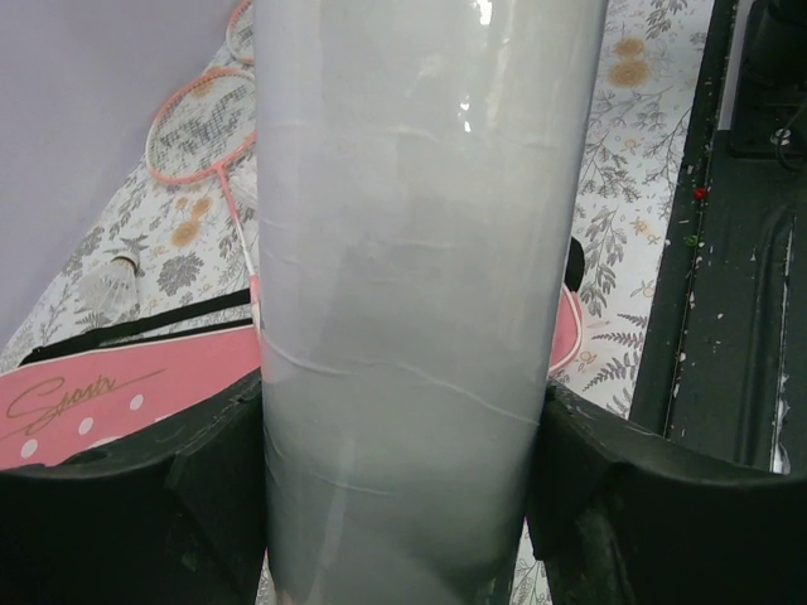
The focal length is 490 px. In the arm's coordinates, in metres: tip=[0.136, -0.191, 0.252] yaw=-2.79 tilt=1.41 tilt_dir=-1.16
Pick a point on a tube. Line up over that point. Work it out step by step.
Tube: pixel (421, 122)
Where the gripper would land: (399, 370)
Gap right in the picture ≈ 0.032 m
Gap up in the picture ≈ -0.001 m
Picture right, in the arm's axes = (cos(yaw), sin(yaw)) = (cos(-2.79), sin(-2.79)) = (-0.939, -0.344)
Picture up, in the arm's axes = (-sin(yaw), cos(yaw)) = (0.344, -0.939)
Move = gap right × picture right + gap up × picture up = 0.032 × (-0.939, -0.344) + (-0.001) × (0.344, -0.939) = (-0.030, -0.010) m
Target = tip + move = (0.136, -0.191) + (-0.030, -0.010) = (0.106, -0.201) m
Length of the move = √((-0.030)² + (-0.010)²) = 0.032 m
Lined up before the move (within 0.02 m)? 0.032 ≥ 0.02, so no
